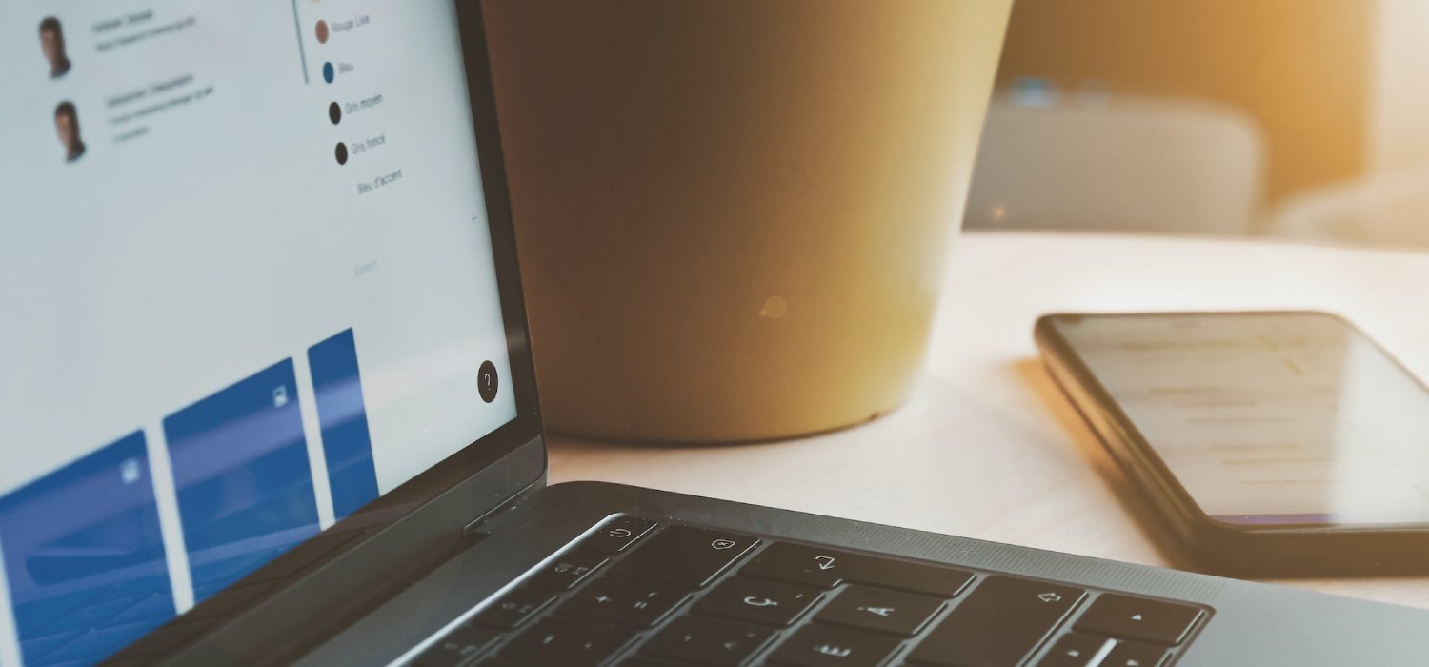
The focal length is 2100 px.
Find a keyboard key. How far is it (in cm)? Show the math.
Pixel: (852, 569)
Endpoints: (752, 560), (969, 580)
Apparent size = sqrt((969 - 752)^2 + (580 - 560)^2) = 218 px
Real size ≈ 2.6 cm
Depth = focal length * real size / apparent size = 2100 * 2.6 / 218 = 25.0 cm
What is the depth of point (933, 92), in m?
0.30
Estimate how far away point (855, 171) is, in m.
0.30
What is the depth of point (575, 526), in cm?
26.6
